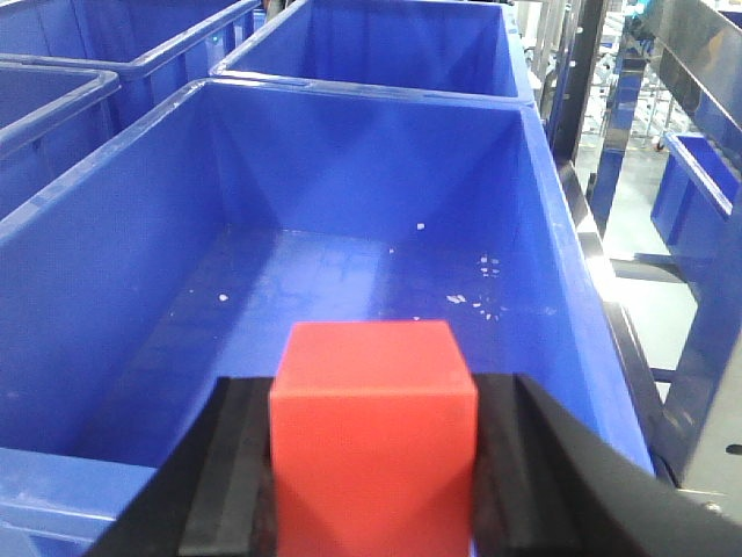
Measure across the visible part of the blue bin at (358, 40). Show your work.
Actual size ~ 33.3 cm
Opposite edges: (260, 32), (523, 54)
Size in the image = sqrt((523 - 260)**2 + (54 - 32)**2) = 264 px
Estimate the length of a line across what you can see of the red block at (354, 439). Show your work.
Actual size ~ 3.3 cm
Opposite edges: (271, 439), (474, 439)
Size in the image = 474 - 271 = 203 px
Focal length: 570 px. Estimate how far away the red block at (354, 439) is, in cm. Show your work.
Distance from the camera = focal length * actual size / size in the image = 570 * 3.3 / 203 = 9.3 cm
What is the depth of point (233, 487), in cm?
7.9
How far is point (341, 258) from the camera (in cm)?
62.1
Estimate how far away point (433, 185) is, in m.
0.608
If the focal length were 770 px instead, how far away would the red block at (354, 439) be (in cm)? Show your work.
Distance from the camera = focal length * actual size / size in the image = 770 * 3.3 / 203 = 12.5 cm
